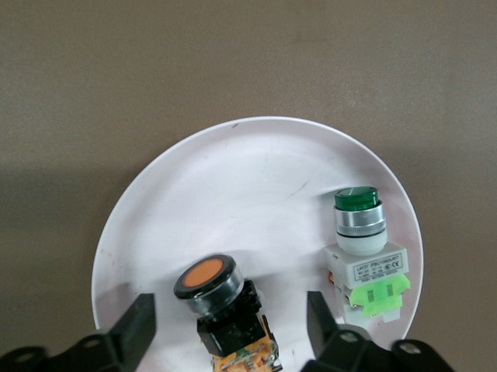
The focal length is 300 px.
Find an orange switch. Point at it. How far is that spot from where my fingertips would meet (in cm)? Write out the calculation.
Where the fingertips would meet: at (232, 302), depth ≈ 16.4 cm
Orange switch: at (221, 301), depth ≈ 14.7 cm
Forward = object depth - fingertip depth = 14.7 - 16.4 = -1.7 cm
Right of the fingertips ≈ -0.4 cm
Down from the fingertips ≈ -0.7 cm
Total distance = √(forward² + right² + down²) = √((-1.7)² + (-0.4)² + (-0.7)²) = 1.9 cm
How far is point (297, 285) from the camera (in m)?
0.18
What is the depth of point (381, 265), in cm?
16.2
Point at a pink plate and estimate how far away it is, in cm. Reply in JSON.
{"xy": [234, 178], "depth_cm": 16.8}
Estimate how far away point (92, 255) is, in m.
0.16
